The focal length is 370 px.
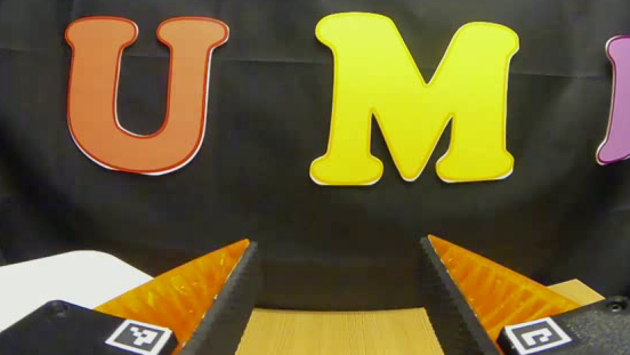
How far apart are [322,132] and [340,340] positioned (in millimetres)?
414

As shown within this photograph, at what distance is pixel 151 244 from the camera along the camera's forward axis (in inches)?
22.88

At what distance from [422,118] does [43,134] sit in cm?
65.0

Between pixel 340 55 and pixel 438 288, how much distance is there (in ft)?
1.474

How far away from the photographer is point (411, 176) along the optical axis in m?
0.546

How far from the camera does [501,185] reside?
560 millimetres

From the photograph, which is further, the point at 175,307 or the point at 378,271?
the point at 378,271

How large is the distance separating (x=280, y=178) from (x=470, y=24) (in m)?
0.409

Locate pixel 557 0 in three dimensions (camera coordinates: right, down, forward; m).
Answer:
(0.448, -0.342, 0.483)

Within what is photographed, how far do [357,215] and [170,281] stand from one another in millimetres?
470

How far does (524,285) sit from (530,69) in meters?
0.549

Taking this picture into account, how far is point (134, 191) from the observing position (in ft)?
1.813

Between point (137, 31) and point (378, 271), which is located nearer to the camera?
point (137, 31)

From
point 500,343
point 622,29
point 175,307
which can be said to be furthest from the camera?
point 622,29

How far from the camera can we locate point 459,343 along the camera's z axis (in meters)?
0.092

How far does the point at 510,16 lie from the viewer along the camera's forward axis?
1.618 ft

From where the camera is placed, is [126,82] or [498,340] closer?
[498,340]

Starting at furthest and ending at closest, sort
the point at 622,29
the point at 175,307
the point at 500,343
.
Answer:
the point at 622,29, the point at 175,307, the point at 500,343

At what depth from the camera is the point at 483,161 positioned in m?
0.542

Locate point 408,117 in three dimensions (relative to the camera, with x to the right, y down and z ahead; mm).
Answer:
(138, -99, 519)

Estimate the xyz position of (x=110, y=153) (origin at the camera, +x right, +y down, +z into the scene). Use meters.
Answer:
(-0.334, -0.025, 0.532)

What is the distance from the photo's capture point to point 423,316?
67.9cm

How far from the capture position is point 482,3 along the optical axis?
490 millimetres
